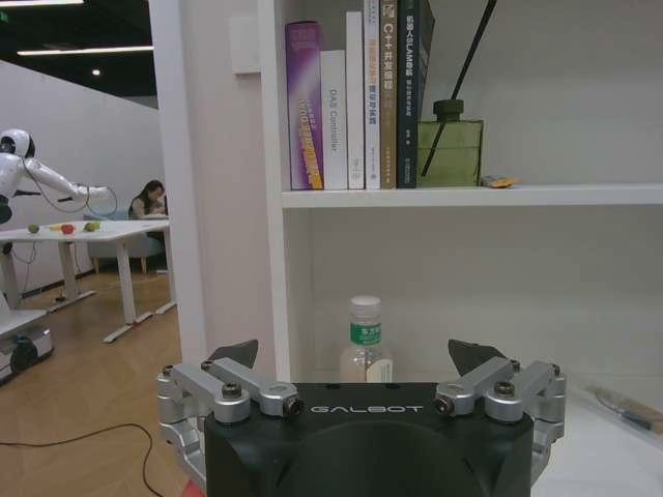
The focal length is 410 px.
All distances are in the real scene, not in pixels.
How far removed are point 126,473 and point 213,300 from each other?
1235 mm

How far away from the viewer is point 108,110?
4.790 metres

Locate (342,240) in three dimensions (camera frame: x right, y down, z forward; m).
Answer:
(0.017, -0.024, 0.720)

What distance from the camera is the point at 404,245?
28.09 inches

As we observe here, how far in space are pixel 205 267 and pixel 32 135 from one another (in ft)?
13.702

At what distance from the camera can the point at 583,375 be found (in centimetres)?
72.7

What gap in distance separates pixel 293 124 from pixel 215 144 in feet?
0.843

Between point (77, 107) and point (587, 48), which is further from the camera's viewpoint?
point (77, 107)

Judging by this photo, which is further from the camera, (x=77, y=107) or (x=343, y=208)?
(x=77, y=107)

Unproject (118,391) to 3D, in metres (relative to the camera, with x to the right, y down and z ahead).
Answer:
(-1.144, 0.737, 2.166)

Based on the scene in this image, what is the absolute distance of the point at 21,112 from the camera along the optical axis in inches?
146.99

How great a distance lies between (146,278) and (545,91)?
464.4 cm

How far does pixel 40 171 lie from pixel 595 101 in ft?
9.336

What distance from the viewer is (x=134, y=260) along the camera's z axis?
196.06 inches

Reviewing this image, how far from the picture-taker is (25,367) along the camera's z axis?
239.1cm

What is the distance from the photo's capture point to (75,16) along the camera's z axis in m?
4.951

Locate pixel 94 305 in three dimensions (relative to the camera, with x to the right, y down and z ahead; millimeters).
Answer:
(-2111, 460, 3600)

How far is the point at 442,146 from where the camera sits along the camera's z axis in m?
0.557

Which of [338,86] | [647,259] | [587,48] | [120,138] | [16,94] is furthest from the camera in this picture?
[120,138]

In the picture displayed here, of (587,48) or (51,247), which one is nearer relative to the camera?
(587,48)

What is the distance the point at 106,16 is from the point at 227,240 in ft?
19.295

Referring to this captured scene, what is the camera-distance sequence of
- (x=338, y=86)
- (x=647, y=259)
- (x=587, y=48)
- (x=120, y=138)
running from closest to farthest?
(x=338, y=86)
(x=587, y=48)
(x=647, y=259)
(x=120, y=138)

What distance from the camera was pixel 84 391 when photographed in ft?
7.125
